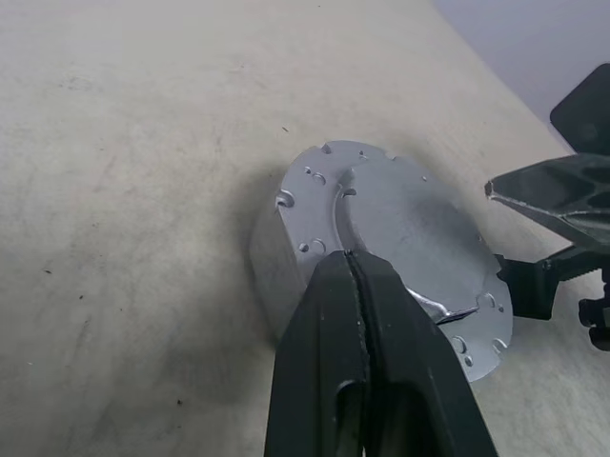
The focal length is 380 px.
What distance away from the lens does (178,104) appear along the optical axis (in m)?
0.171

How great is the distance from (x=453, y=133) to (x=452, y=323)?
0.230m

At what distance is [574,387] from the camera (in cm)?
18.9

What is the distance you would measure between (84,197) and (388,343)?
0.368 ft

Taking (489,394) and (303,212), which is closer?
(303,212)

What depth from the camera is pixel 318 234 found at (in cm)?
10.9

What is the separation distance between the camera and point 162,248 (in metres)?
0.127

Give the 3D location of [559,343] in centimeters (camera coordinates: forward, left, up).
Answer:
(20.4, -13.9, -6.2)

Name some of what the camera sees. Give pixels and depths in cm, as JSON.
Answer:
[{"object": "grey lid", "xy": [410, 229], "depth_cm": 12.9}]

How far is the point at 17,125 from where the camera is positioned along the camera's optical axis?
0.420ft

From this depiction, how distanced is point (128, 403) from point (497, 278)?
0.126 metres

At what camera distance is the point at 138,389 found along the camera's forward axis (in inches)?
3.92

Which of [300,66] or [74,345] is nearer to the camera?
[74,345]

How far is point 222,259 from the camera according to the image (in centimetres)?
13.5

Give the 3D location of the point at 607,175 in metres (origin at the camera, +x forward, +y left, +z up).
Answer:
(0.123, -0.101, 0.018)

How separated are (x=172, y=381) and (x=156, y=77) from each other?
13.7cm

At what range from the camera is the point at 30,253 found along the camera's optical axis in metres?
0.107

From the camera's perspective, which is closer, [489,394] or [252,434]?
[252,434]
